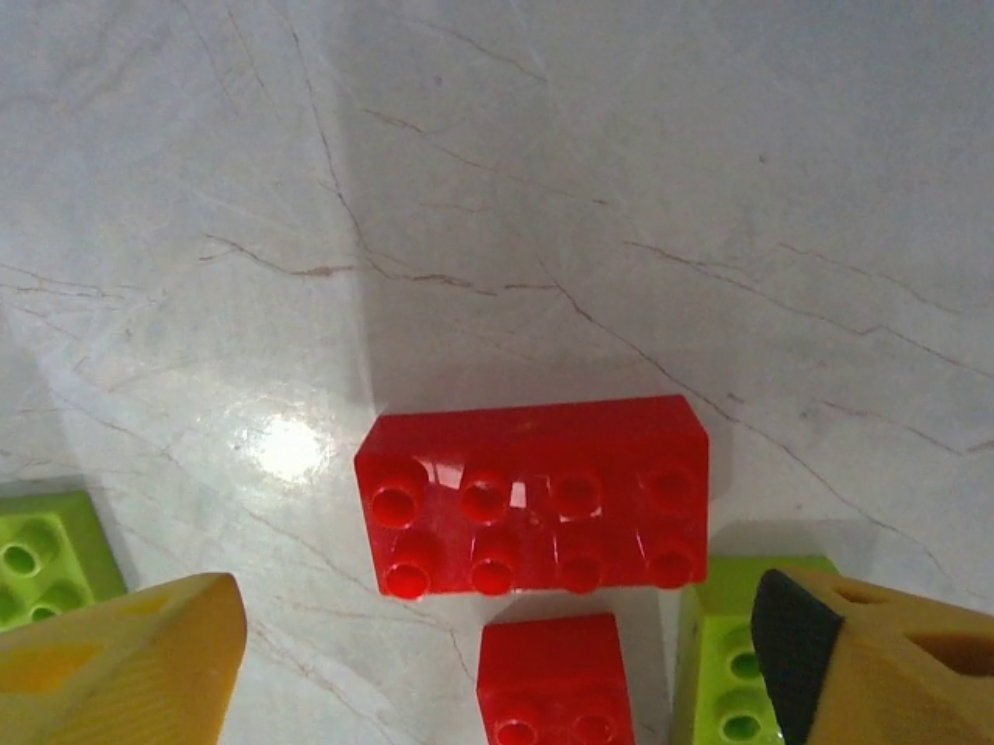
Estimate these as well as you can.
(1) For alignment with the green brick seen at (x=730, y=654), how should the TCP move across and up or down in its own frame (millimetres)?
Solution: 45 mm right, 28 mm down
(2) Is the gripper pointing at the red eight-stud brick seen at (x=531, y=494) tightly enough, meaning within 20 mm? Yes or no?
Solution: Yes
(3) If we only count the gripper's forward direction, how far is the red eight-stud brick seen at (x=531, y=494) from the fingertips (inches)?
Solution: Approximately 0.9 in
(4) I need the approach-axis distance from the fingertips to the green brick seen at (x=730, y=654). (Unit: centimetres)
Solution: Approximately 1.4 cm
